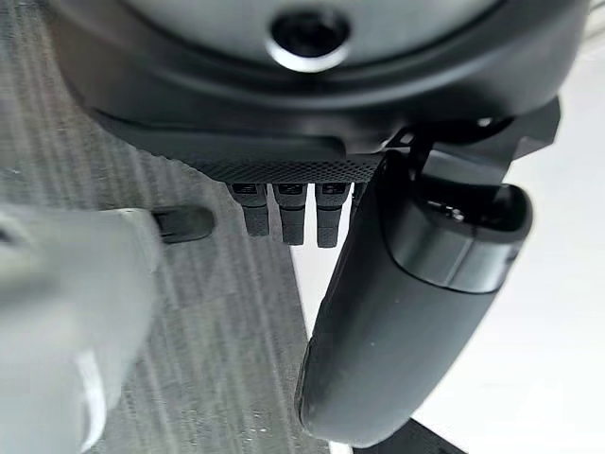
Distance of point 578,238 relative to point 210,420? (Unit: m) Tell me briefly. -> The vector from point 210,420 to point 578,238 has a length of 0.664 m.
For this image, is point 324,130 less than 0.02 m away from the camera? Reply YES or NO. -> NO
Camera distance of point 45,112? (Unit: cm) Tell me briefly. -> Measured from the camera, point 45,112 is 45.9 cm away.
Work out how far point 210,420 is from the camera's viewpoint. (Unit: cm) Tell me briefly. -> From the viewpoint of this photo, point 210,420 is 58.2 cm away.
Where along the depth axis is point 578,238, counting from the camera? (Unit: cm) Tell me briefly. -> Point 578,238 lies at roughly 20.2 cm from the camera.
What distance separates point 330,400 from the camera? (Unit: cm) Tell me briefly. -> The depth of point 330,400 is 7.7 cm.
